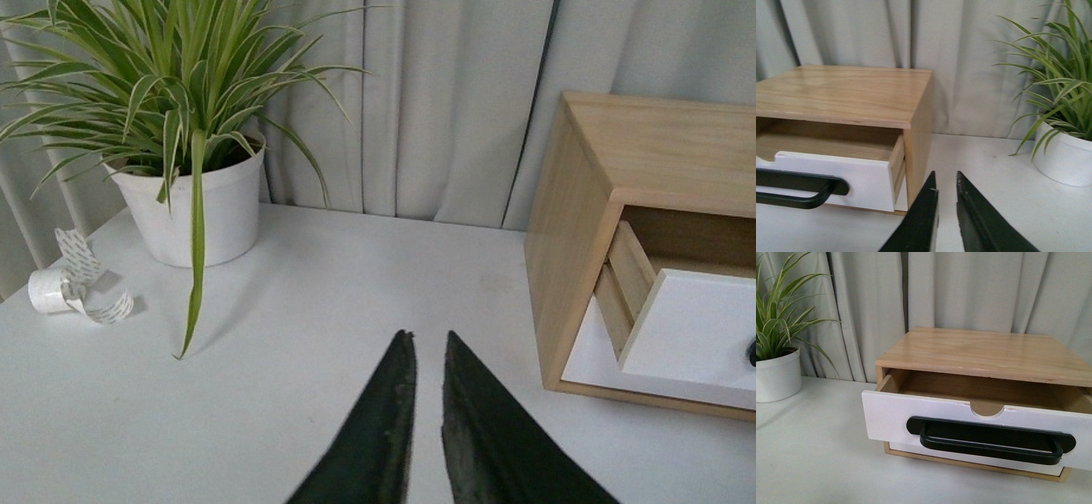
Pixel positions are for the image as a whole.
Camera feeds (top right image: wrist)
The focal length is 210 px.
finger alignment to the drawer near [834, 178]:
left by 115 mm / down by 105 mm
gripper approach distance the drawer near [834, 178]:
108 mm
